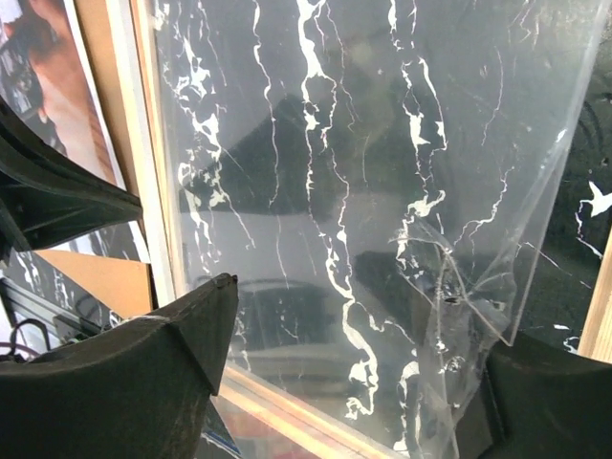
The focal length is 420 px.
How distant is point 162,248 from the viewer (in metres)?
0.37

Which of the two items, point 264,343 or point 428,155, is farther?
point 264,343

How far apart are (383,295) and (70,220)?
0.23 meters

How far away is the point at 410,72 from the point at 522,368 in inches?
6.48

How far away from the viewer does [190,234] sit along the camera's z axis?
35.0cm

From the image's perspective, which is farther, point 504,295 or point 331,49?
point 331,49

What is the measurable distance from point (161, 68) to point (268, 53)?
106 millimetres

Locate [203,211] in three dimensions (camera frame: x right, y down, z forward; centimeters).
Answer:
(-7.9, -1.4, 33.0)

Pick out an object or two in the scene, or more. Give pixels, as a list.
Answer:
- clear sheet (386, 192)

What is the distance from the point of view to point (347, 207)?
0.787 ft

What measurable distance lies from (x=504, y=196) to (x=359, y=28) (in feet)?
0.35

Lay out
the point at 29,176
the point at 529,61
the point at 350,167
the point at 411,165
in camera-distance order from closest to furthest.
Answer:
the point at 529,61 < the point at 411,165 < the point at 350,167 < the point at 29,176

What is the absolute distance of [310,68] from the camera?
0.746ft

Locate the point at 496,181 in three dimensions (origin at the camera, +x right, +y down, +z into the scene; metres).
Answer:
(0.087, -0.022, 0.182)

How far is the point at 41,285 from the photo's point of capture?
0.64 meters

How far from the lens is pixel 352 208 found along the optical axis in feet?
0.78

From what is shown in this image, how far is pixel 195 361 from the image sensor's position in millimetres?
106

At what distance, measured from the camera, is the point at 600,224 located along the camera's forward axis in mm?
160
